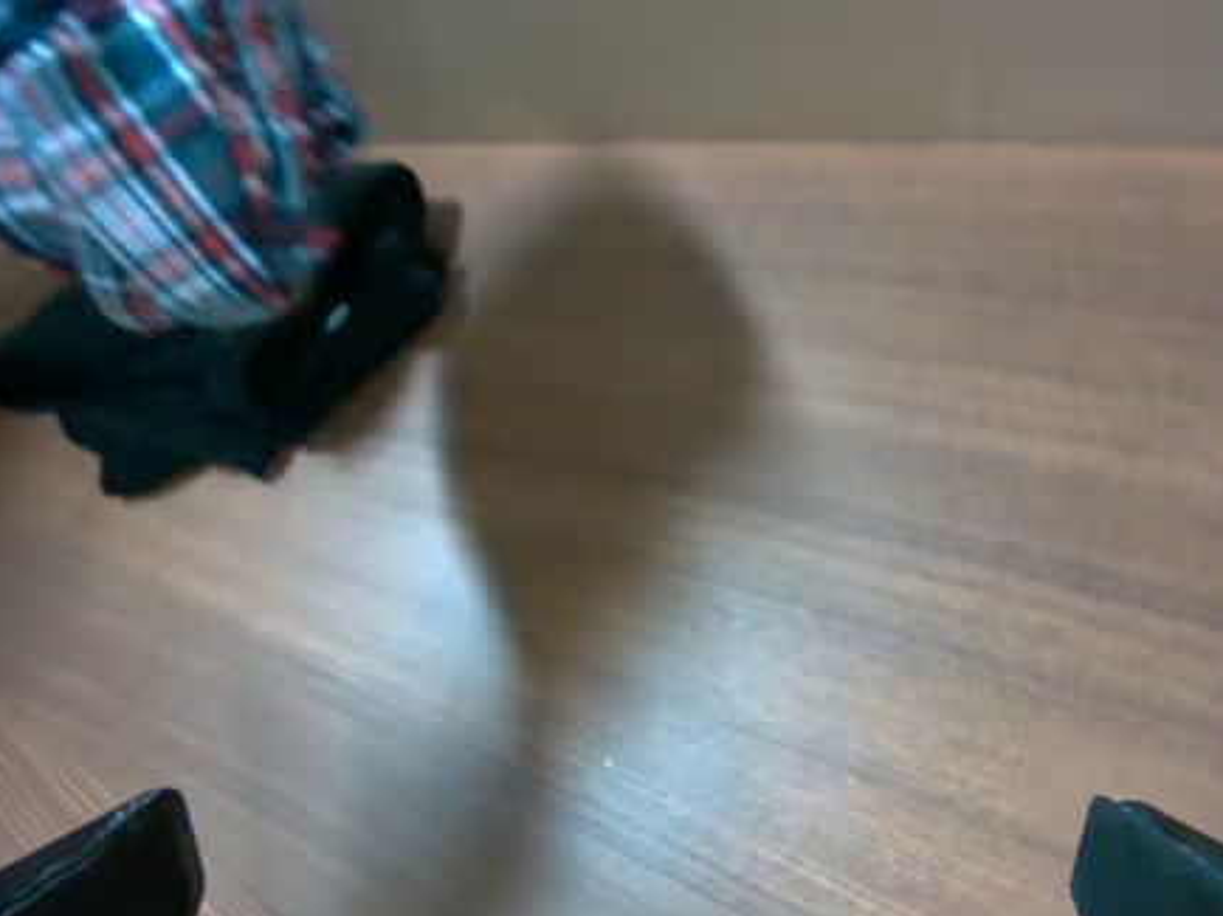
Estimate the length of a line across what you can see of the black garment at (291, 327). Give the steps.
Real size ≈ 29.5 cm
Endpoints: (63, 427), (443, 261)
Size in the image = √((443 − 63)² + (427 − 261)²) = 415 px
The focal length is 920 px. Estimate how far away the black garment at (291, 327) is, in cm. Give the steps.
Depth = focal length × real size ÷ size in the image = 920 × 29.5 ÷ 415 = 65.4 cm
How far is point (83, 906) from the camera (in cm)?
7.5
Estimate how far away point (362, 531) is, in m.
0.549
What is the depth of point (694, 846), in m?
0.382
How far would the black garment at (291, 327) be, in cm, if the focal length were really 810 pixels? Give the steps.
Depth = focal length × real size ÷ size in the image = 810 × 29.5 ÷ 415 = 57.6 cm
